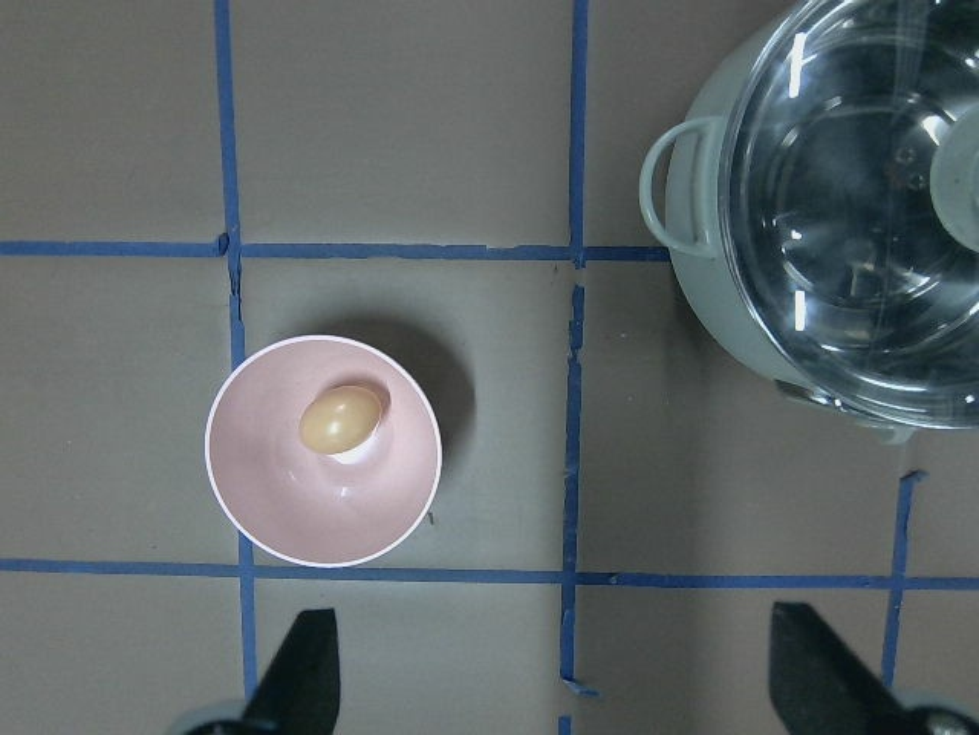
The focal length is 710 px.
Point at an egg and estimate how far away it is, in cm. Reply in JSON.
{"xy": [341, 420], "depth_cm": 47.0}
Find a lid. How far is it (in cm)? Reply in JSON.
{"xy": [851, 153], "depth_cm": 43.2}
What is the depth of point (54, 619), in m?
0.541
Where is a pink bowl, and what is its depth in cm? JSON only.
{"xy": [317, 512], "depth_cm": 49.2}
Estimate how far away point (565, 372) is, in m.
0.502
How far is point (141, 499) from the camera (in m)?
0.525
